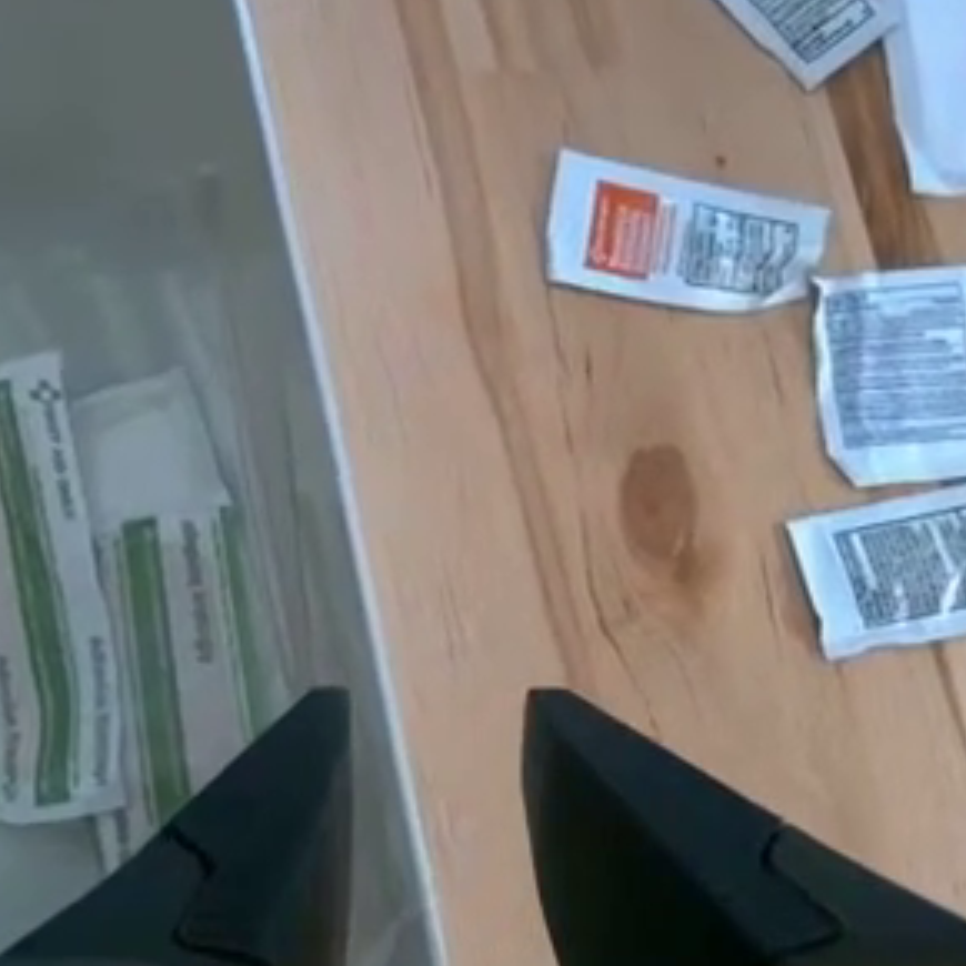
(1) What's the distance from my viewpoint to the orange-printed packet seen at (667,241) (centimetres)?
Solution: 24.5 centimetres
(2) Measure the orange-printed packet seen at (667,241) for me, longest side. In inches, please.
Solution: 2.4 inches
